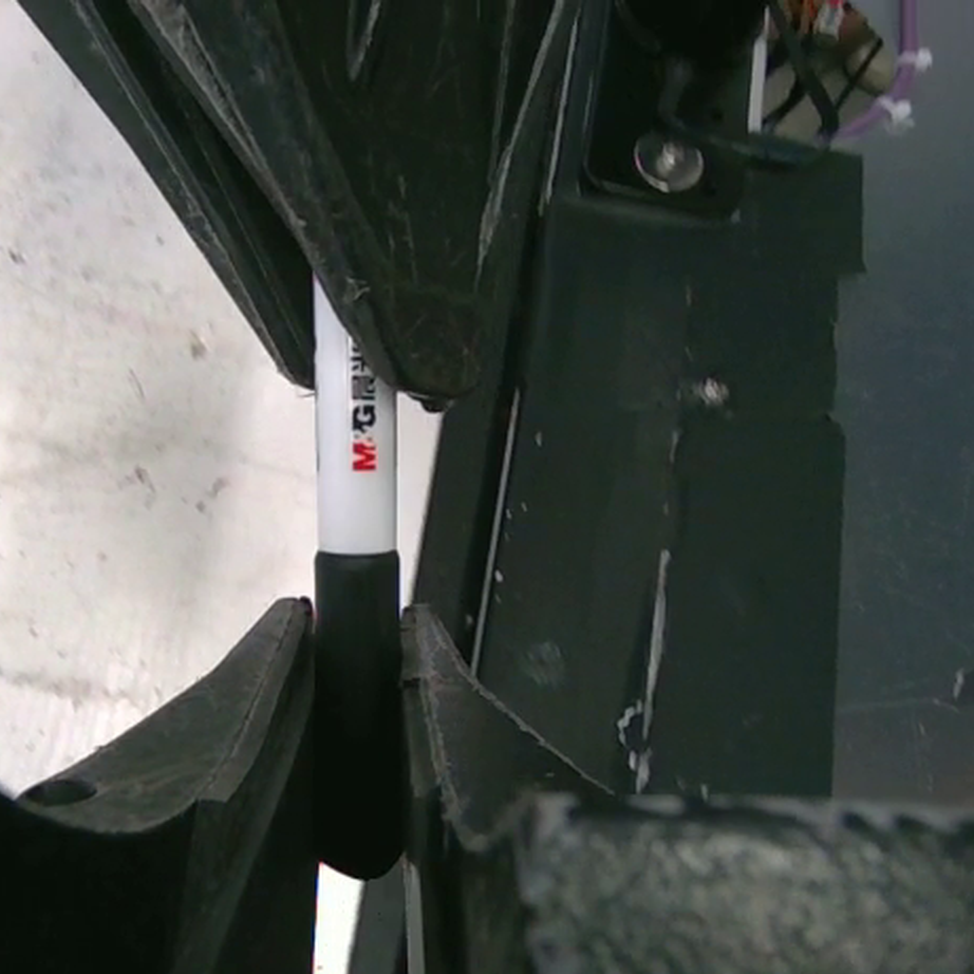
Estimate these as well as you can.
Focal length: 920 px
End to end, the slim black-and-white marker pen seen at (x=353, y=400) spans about 7 cm.
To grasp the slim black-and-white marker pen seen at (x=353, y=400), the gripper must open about 1 cm.
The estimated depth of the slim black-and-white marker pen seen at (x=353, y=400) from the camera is 11 cm.
